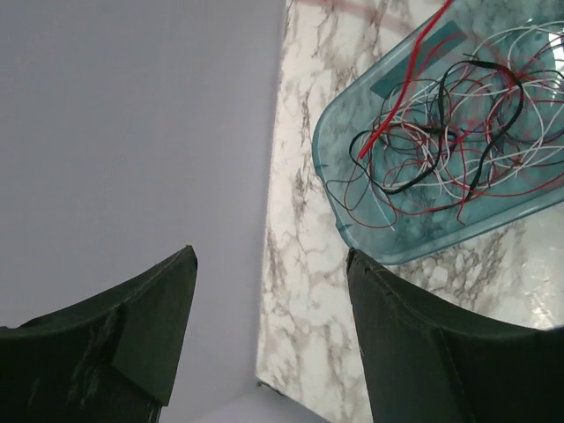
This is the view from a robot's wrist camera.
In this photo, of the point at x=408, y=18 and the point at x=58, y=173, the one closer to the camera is the point at x=58, y=173.
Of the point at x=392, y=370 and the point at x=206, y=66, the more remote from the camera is the point at x=206, y=66.
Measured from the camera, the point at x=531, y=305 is forty centimetres away.
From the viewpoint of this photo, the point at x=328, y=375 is sixty centimetres away.
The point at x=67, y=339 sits six centimetres from the camera.
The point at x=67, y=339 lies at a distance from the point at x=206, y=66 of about fifty-nine centimetres.
